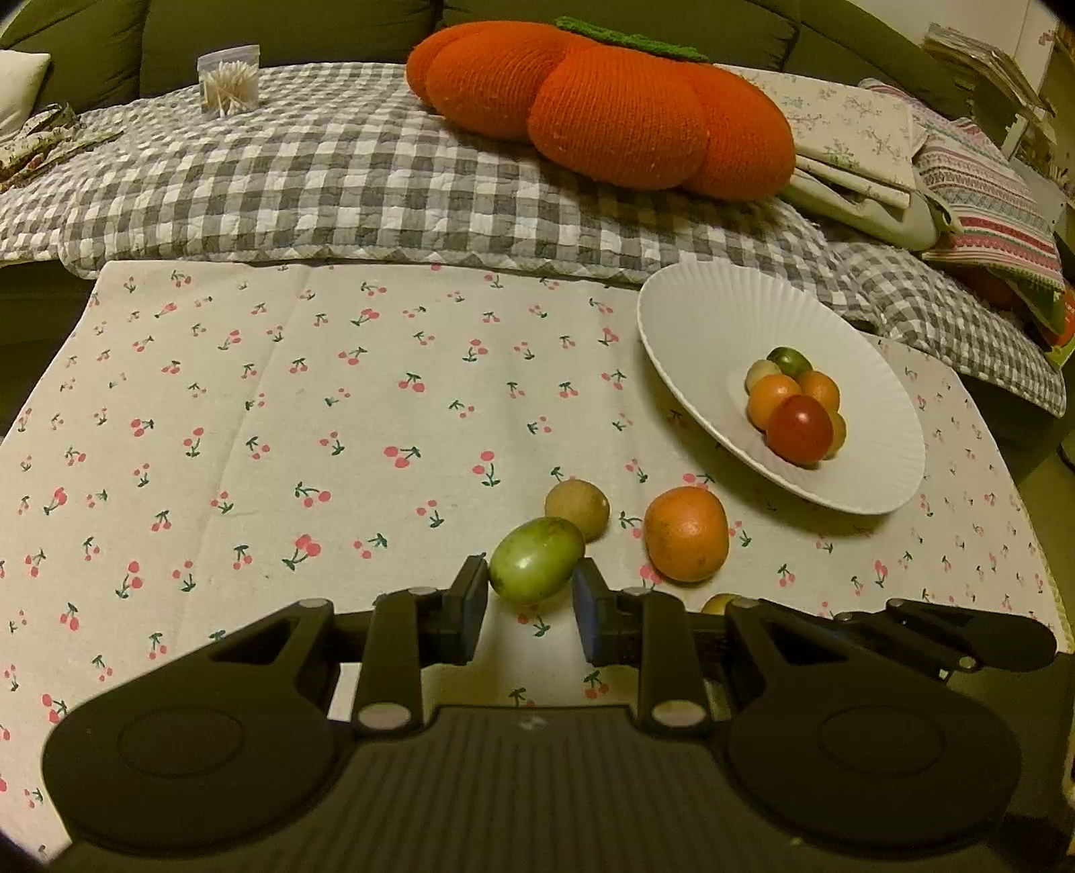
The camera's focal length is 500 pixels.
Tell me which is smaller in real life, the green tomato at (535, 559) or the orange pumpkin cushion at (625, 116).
green tomato
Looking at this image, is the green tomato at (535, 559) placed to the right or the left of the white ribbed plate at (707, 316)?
left
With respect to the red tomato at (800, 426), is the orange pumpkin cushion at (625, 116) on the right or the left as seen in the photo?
left
